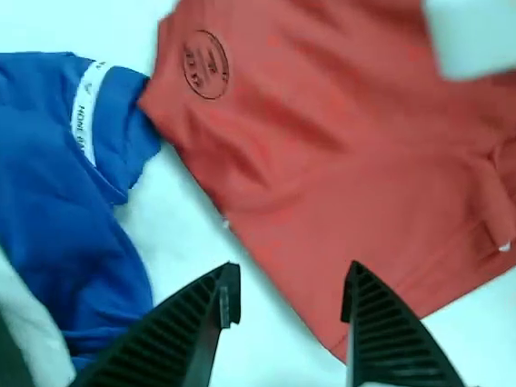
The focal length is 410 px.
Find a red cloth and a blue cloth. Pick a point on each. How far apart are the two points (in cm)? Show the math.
Red cloth: pixel (310, 114), depth ≈ 19.9 cm
Blue cloth: pixel (45, 200), depth ≈ 18.9 cm
Offset across the image ≈ 13.0 cm
Depth offset = 19.9 - 18.9 = 1.0 cm
Distance = √(offset across the image² + depth offset²) = √(13.0² + 1.0²) = 13.0 cm
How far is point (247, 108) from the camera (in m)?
0.197
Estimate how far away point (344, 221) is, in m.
0.218
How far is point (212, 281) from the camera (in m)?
0.123
